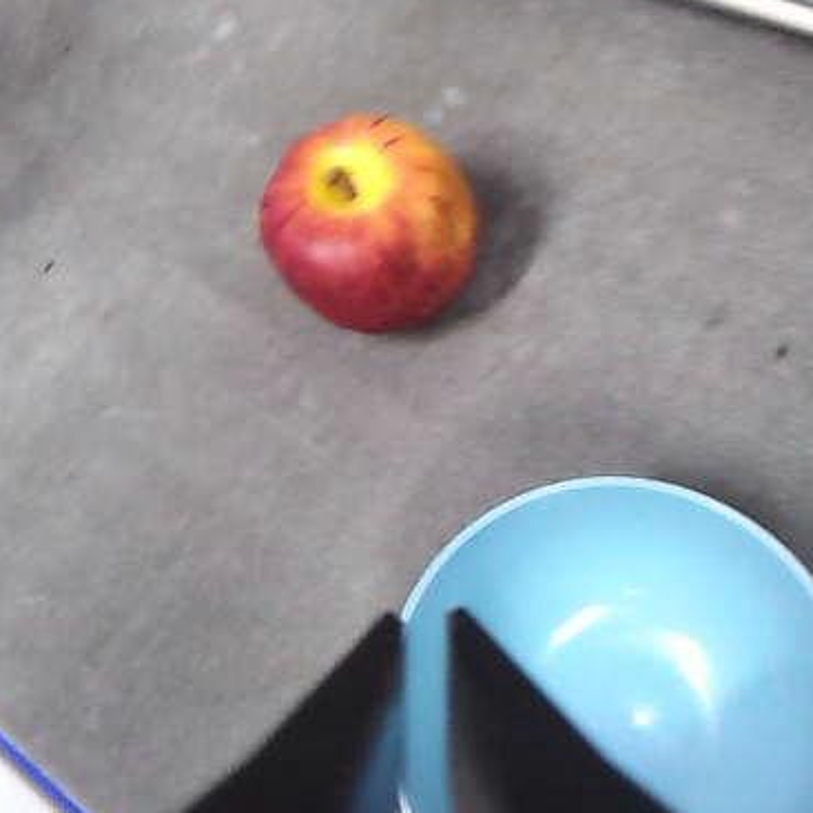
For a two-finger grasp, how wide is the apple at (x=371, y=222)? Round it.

8 centimetres

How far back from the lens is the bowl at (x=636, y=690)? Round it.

30 centimetres

